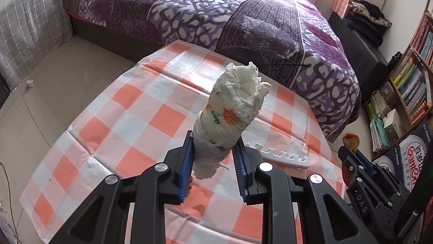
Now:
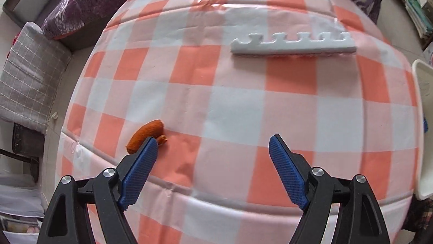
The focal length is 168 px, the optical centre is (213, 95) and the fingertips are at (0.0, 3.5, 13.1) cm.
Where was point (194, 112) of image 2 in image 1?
[212, 177]
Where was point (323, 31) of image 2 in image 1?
[294, 153]
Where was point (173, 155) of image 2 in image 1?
[192, 197]
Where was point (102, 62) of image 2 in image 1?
[137, 100]
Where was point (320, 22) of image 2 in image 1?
[295, 145]
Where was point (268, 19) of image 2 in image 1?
[268, 136]
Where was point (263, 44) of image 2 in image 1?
[261, 152]
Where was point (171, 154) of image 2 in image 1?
[191, 197]
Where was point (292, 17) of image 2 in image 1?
[281, 138]
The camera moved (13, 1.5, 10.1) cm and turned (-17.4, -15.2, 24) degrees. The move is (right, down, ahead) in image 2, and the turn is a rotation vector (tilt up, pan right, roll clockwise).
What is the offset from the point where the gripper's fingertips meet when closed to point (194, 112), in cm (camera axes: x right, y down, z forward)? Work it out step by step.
Match in image 1: (212, 177)
Lens distortion: small
Corrected for the turn = (212, 177) rotated by (17.4, 15.2, -24) degrees = (277, 109)
Shift in x = 277 − 194 = 83 px
Pixels from centre = 277 − 213 = 64 px
Depth = (focal length × move right − pixels from centre × move ahead) / shift = (168 × 13 − 64 × 10.1) / 83 = (2184 − 646.4) / 83 = 1537.6 / 83 = 18.5 cm
Right of the camera = (x − centre x) × depth / focal length = (194 − 213) × 18.5 / 168 = -2.1 cm
Down from the camera = (y − centre y) × depth / focal length = (112 − 95) × 18.5 / 168 = 1.9 cm
From the fingertips = (right, down, depth) − fingertips = (-2.1, 1.9, 18.5) − (0.0, 3.5, 13.1) = (-2.1, -1.6, 5.4) cm
Would closing now pinch that exact spot? no
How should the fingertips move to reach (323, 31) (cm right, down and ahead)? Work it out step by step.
Match in image 1: (294, 153)
Lens distortion: large, but it has little effect on this depth
Corrected for the turn = (294, 153) rotated by (17.4, 15.2, -24) degrees = (364, 53)
Shift in x = 364 − 323 = 41 px
Pixels from centre = 364 − 213 = 151 px
Depth = (focal length × move right − pixels from centre × move ahead) / shift = (168 × 13 − 151 × 10.1) / 41 = (2184 − 1525.1) / 41 = 658.9 / 41 = 16.1 cm
Right of the camera ≈ 13.4 cm
Down from the camera ≈ -7.7 cm
From the fingertips = (right, down, depth) − fingertips = (13.4, -7.7, 16.1) − (0.0, 3.5, 13.1) = (13.4, -11.2, 3.0) cm
Would closing now pinch that exact spot? no
